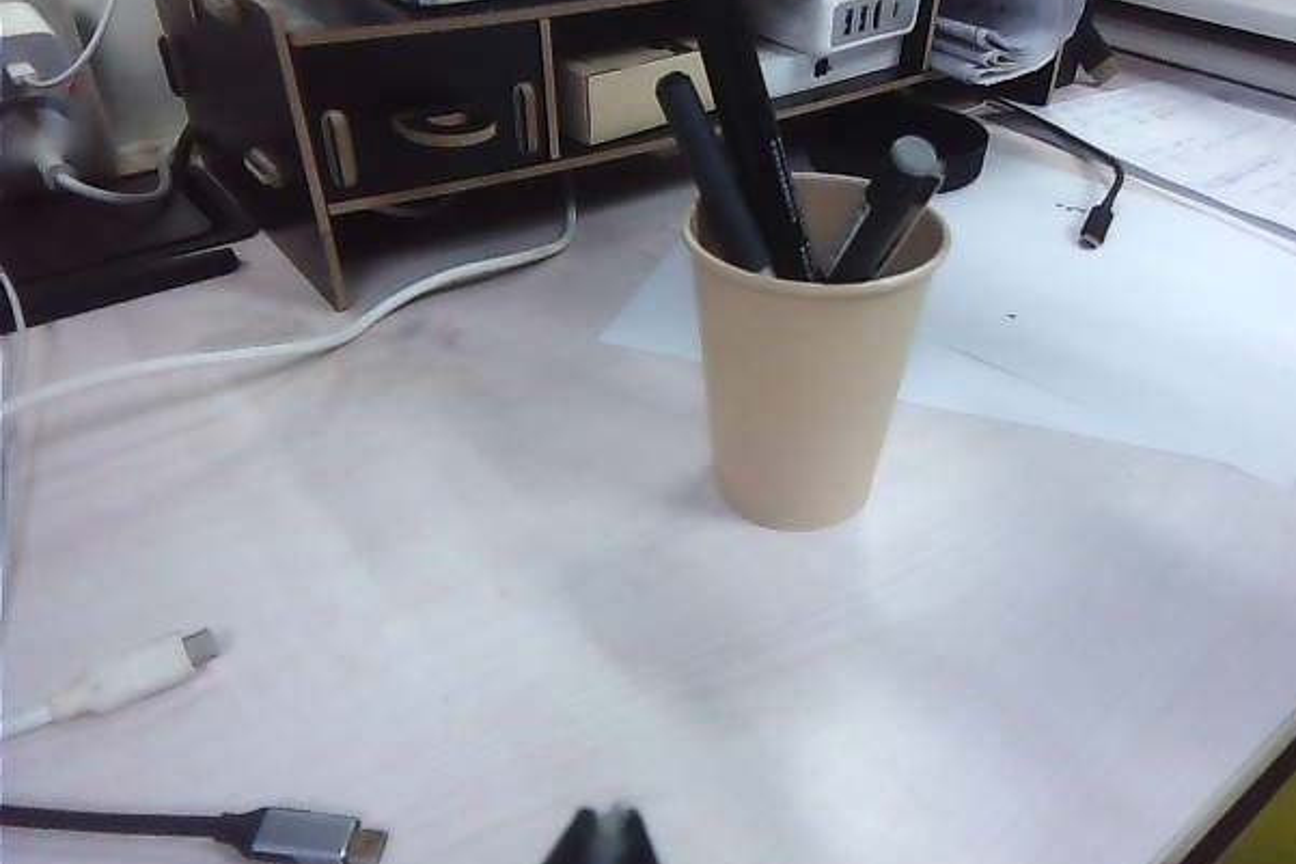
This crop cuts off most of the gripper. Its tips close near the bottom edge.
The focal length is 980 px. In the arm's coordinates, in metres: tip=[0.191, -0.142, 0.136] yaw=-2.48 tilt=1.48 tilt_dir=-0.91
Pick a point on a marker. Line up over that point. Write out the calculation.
Marker: at (898, 194)
Spot straight below the gripper: below the picture
Offset right in the picture ≈ 0.054 m
Offset up in the picture ≈ 0.180 m
Picture right, in the arm's axes = (cos(yaw), sin(yaw)) = (cos(-2.48), sin(-2.48)) = (-0.789, -0.614)
Picture up, in the arm's axes = (-sin(yaw), cos(yaw)) = (0.614, -0.789)
Move = offset right × picture right + offset up × picture up = 0.054 × (-0.789, -0.614) + 0.180 × (0.614, -0.789) = (0.068, -0.175) m
Goal = tip + move = (0.191, -0.142) + (0.068, -0.175) = (0.259, -0.317) m
Distance to move = √(0.068² + (-0.175)²) = 0.188 m
Lined up before moving (within 0.02 m)? 0.188 ≥ 0.02, so no
